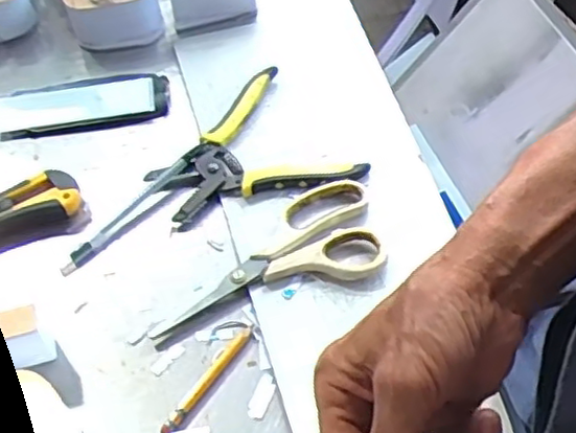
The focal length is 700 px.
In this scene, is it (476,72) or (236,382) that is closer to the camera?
(236,382)

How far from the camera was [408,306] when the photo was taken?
30.4 centimetres

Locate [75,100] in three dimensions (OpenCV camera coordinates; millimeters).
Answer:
(-187, -102, 621)

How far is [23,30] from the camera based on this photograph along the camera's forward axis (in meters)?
0.690

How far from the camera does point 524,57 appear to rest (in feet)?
4.579

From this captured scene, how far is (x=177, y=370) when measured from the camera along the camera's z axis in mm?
468

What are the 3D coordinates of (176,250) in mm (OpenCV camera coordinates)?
(-84, 26, 526)

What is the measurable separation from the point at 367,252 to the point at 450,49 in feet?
3.810

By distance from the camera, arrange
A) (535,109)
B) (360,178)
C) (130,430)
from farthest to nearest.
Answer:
1. (535,109)
2. (360,178)
3. (130,430)

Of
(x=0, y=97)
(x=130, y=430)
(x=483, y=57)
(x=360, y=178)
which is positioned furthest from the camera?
(x=483, y=57)

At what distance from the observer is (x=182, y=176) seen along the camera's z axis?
56.5 centimetres

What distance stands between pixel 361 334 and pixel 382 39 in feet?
5.178

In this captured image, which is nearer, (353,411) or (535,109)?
(353,411)

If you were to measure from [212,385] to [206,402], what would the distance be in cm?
1.2

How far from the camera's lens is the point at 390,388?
287mm

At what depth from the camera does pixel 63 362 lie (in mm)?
475

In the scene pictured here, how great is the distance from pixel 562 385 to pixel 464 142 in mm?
1212

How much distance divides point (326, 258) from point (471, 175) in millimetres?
984

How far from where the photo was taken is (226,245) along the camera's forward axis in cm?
52.3

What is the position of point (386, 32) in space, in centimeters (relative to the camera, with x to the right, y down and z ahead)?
(25.3, -47.2, 180.7)

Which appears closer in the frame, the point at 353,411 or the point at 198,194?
the point at 353,411

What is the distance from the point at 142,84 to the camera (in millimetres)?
630

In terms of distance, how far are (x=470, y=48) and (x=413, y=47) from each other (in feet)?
0.762
